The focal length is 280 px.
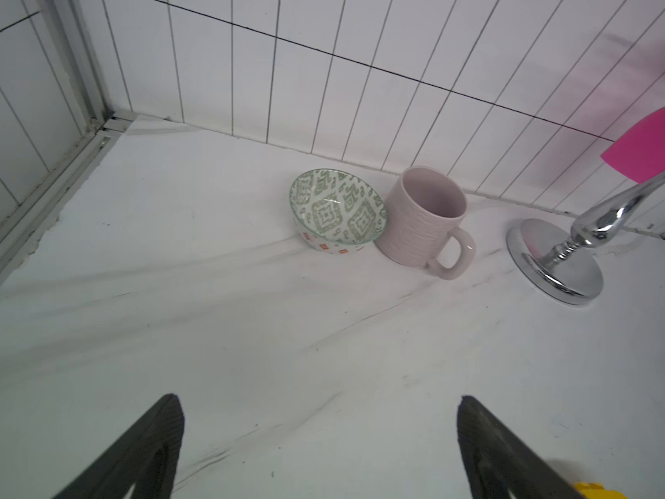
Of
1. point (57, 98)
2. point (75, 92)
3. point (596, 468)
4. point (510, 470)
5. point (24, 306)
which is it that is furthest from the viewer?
point (75, 92)

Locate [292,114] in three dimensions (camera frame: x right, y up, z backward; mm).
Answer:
(-61, 195, -431)

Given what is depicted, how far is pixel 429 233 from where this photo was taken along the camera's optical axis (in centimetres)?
32.3

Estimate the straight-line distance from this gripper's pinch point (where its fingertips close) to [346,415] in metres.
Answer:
0.174

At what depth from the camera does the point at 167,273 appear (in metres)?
0.270

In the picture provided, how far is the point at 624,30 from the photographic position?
37.1 centimetres

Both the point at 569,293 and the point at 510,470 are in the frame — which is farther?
the point at 569,293

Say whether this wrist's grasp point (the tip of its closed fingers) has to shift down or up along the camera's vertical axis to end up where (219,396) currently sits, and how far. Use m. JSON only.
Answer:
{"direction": "down", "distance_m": 0.061}

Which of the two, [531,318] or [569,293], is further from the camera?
[569,293]

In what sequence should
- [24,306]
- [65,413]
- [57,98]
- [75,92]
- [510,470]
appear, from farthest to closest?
[75,92]
[57,98]
[24,306]
[65,413]
[510,470]

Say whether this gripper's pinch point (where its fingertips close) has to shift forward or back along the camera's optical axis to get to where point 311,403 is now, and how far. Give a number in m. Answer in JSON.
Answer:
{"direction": "forward", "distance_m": 0.148}

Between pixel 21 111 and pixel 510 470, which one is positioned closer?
pixel 510 470

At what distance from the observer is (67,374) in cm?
20.3

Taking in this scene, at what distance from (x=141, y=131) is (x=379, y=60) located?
1.102ft

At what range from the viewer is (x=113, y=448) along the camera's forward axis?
0.069 metres

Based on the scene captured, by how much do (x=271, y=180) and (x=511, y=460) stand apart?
1.212 feet

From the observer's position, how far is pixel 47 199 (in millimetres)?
317

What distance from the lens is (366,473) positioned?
226 mm

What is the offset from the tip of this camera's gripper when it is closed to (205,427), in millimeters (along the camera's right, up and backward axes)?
(-94, -77, -116)

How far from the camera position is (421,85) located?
16.20 inches

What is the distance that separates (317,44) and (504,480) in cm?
43.3

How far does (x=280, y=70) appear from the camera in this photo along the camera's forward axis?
1.274ft

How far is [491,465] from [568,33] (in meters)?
0.504

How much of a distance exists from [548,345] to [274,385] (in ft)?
1.129

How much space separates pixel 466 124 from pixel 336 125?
0.673ft

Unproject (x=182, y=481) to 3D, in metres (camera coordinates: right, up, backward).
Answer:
(-0.105, -0.150, -0.190)

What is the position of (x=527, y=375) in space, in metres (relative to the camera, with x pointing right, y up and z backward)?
(0.222, -0.134, -0.328)
